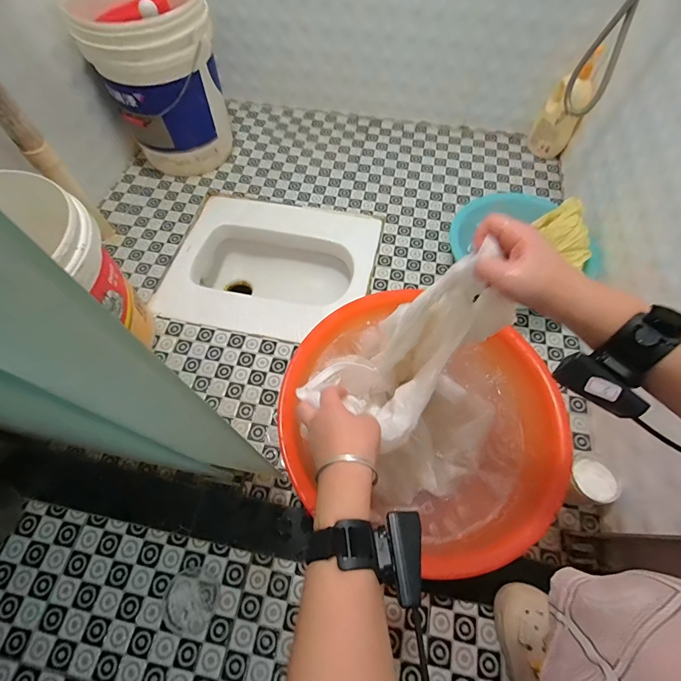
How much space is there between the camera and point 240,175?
105.9 cm

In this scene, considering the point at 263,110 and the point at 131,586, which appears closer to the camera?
the point at 131,586

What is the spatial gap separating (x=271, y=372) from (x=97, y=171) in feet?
2.577

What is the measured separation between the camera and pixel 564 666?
28.5 cm

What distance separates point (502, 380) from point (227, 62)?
1212 mm

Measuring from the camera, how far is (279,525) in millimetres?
634

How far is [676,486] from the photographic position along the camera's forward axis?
0.509 meters

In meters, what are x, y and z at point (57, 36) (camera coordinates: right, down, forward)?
(-0.656, -0.704, 0.830)

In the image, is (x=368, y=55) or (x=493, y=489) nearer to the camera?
(x=493, y=489)

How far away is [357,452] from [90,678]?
639 millimetres

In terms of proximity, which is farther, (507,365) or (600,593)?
(507,365)

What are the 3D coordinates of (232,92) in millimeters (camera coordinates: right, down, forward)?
(-358, -823, 1190)

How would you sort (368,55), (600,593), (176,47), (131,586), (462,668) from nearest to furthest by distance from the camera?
(600,593)
(462,668)
(131,586)
(176,47)
(368,55)

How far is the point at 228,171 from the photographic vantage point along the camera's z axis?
3.492ft

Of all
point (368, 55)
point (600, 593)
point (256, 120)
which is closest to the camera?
point (600, 593)

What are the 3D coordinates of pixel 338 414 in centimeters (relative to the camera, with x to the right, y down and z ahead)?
(-0.2, 7.9, 38.0)

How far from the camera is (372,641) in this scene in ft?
0.796

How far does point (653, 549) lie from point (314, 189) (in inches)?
41.10

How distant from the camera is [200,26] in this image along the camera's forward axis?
790mm

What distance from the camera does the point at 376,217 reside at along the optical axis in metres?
0.986

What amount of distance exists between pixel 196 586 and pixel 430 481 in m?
0.430

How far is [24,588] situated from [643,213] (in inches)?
51.40

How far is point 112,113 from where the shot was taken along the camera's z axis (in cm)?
95.3
